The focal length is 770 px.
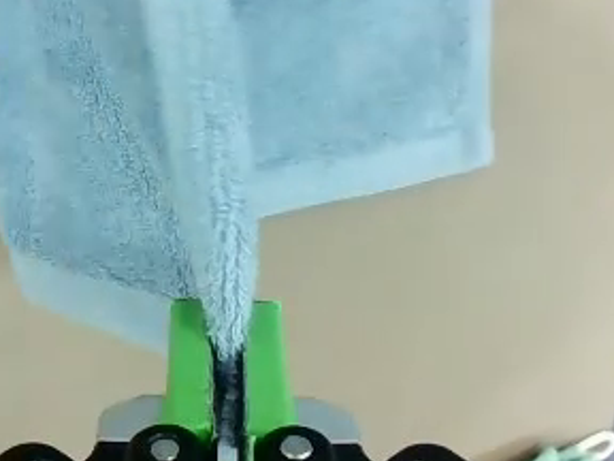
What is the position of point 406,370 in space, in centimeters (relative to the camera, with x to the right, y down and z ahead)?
(4.6, 6.4, 34.6)

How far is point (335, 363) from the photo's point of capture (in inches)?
13.00

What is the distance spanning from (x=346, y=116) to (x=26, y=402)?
0.167 metres

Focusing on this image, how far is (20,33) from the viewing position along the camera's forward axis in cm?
21.8

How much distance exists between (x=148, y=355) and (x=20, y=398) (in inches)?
2.15

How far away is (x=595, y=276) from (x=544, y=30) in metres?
0.134

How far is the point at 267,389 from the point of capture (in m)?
0.121

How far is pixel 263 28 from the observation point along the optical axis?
25.2 cm

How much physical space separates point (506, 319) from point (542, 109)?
102 mm

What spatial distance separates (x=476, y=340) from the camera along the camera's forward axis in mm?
353

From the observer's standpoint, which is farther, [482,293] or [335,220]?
[482,293]

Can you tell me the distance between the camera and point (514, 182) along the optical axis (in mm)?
319

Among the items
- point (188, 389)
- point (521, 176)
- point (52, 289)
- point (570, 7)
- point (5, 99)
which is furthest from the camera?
point (521, 176)

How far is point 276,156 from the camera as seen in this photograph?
0.275 m

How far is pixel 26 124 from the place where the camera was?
0.765 ft

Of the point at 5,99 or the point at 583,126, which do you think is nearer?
the point at 5,99

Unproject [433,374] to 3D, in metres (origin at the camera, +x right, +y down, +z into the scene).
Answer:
(0.060, 0.067, 0.354)

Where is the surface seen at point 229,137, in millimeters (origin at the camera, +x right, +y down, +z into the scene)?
(-13, -16, 133)

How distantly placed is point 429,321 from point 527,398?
0.094 m

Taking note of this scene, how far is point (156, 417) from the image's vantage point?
0.380 feet

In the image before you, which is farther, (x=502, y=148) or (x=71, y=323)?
(x=502, y=148)

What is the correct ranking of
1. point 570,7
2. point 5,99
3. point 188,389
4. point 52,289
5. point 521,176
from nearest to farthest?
point 188,389 → point 5,99 → point 52,289 → point 570,7 → point 521,176

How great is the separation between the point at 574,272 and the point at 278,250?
0.154m
